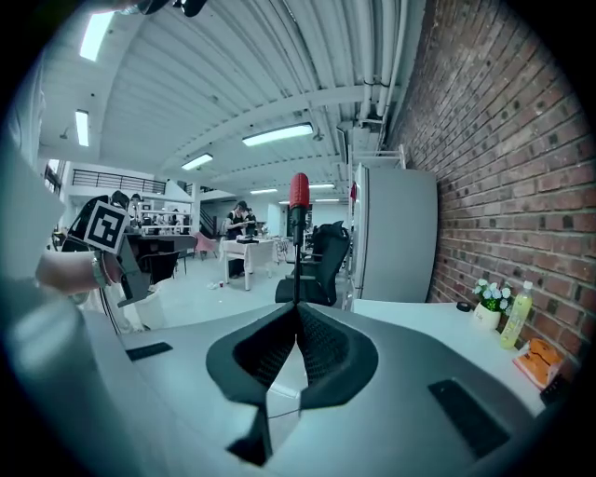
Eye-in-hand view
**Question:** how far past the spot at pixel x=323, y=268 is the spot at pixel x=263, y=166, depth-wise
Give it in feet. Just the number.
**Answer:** 7.5

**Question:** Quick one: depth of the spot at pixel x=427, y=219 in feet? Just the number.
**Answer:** 2.3

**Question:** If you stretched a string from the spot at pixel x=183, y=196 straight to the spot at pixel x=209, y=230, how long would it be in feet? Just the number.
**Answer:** 4.8

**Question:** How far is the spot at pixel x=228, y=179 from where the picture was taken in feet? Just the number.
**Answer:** 14.2

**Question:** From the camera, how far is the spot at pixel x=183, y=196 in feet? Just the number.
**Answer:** 12.3

